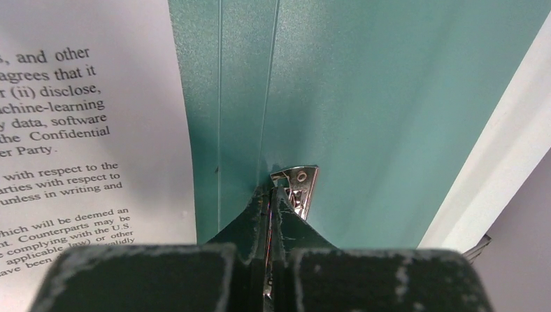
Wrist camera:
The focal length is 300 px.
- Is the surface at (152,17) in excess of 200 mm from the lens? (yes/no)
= No
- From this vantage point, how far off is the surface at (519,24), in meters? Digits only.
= 0.214
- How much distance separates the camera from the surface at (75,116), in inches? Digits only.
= 3.7
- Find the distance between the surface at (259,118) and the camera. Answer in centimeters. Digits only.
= 13.0
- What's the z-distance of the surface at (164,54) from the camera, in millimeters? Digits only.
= 97
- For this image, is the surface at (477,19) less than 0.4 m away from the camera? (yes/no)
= Yes
